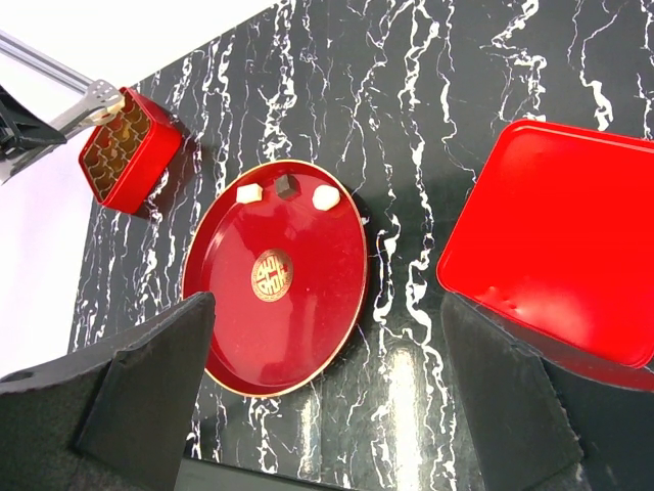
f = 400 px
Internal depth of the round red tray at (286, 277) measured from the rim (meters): 0.020m
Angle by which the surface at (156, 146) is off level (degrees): 90 deg
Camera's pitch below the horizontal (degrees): 54 deg
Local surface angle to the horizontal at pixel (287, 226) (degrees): 1 deg
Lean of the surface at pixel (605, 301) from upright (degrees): 90 deg
